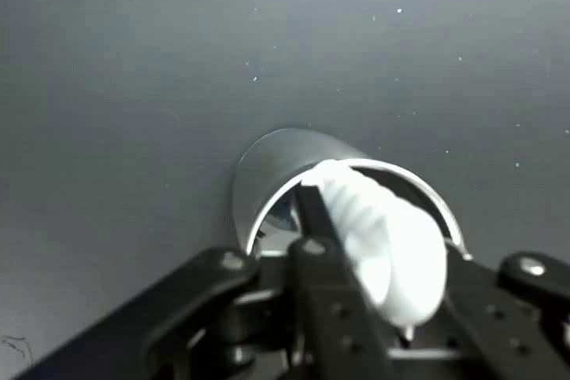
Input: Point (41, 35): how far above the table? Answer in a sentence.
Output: Measured up from the table, point (41, 35) is at 0.0 cm.
